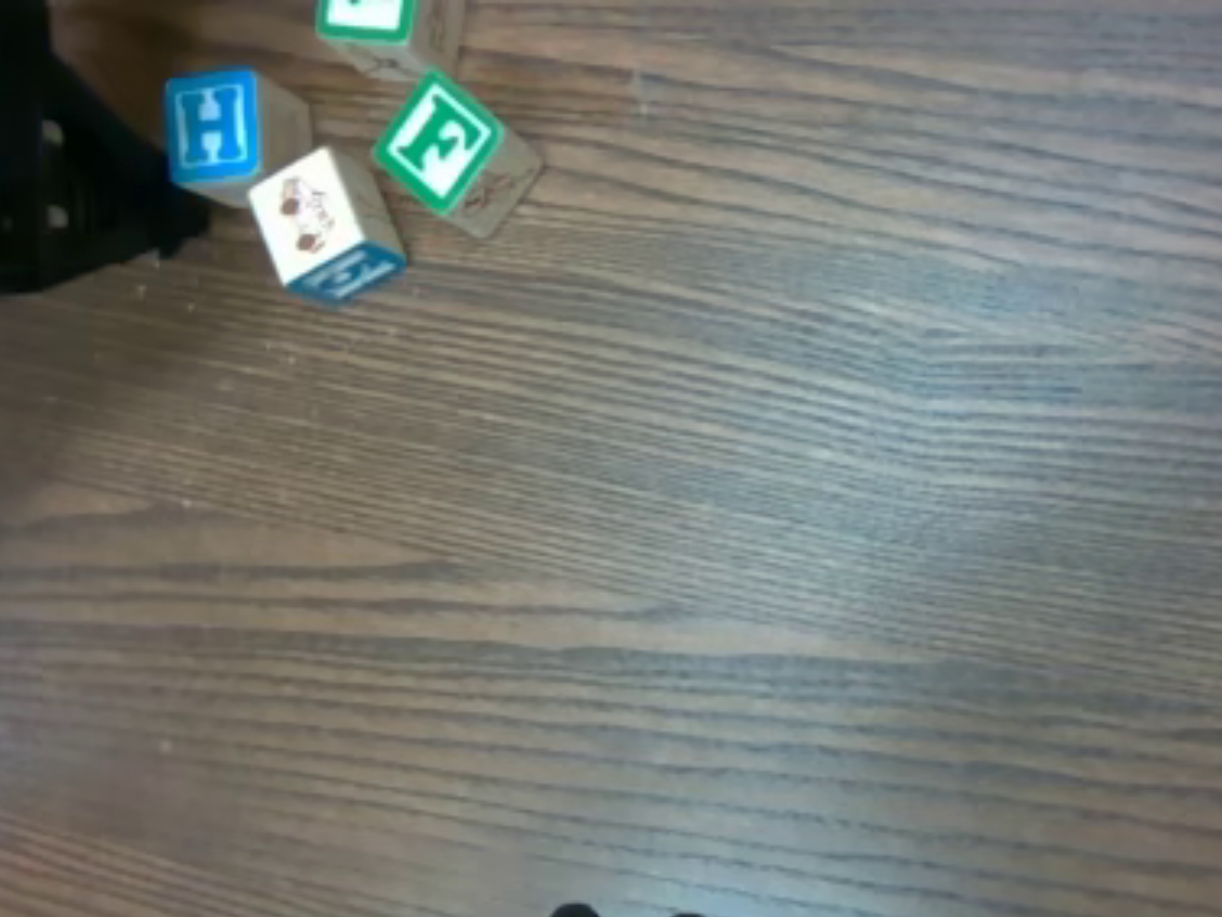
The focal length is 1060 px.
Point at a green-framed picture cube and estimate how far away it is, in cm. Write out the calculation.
Pixel: (459, 160)
Edges: (402, 110), (516, 207)
Size in pixels = √((516 - 402)² + (207 - 110)²) = 150 px
Real size ≈ 4.0 cm
Depth = focal length × real size / size in pixels = 1060 × 4.0 / 150 = 28.3 cm
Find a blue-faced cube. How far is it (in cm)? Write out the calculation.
Pixel: (235, 115)
Edges: (167, 138), (313, 138)
Size in pixels = 313 - 167 = 146 px
Real size ≈ 4.2 cm
Depth = focal length × real size / size in pixels = 1060 × 4.2 / 146 = 30.5 cm
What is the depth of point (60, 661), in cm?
36.8
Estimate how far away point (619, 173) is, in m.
0.310
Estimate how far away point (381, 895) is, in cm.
34.3
